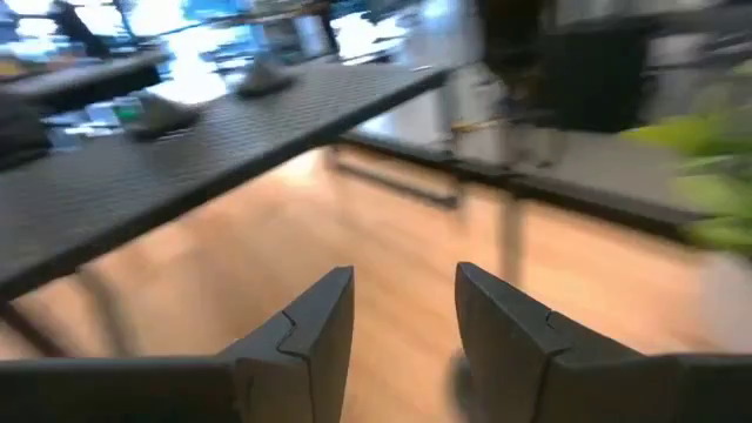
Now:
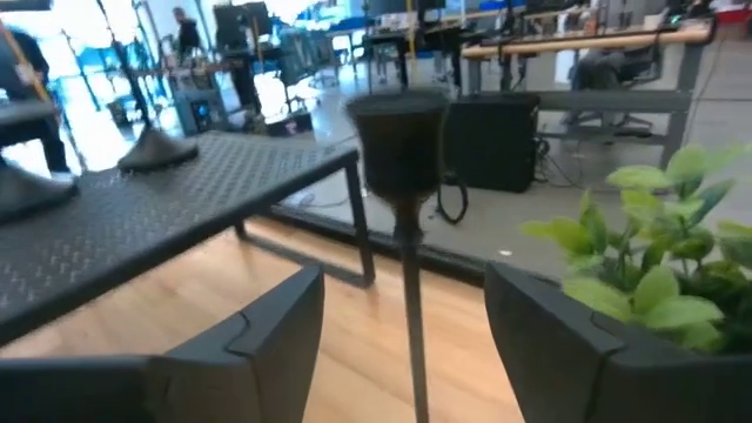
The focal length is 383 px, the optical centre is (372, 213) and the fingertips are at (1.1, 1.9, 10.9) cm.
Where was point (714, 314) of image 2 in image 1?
out of view
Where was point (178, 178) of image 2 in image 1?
[281, 100]
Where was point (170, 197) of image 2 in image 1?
[275, 116]
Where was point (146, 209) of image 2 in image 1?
[255, 126]
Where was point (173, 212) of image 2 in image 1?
[276, 128]
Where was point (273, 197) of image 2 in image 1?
[362, 116]
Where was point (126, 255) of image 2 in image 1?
[235, 163]
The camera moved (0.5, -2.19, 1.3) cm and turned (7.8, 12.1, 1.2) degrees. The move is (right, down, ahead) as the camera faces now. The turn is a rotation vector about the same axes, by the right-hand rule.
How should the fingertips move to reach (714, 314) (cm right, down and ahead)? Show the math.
Same point in image 1: out of view, so can't triangulate
Estimated depth ≈ 12.7 cm
Right of the camera ≈ 11.5 cm
Down from the camera ≈ 3.4 cm
Offset = (right, down, depth) - fingertips = (11.5, 3.4, 12.7) - (1.1, 1.9, 10.9) = (10.4, 1.5, 1.8) cm
If I closed now, would that point be between the fingertips? no
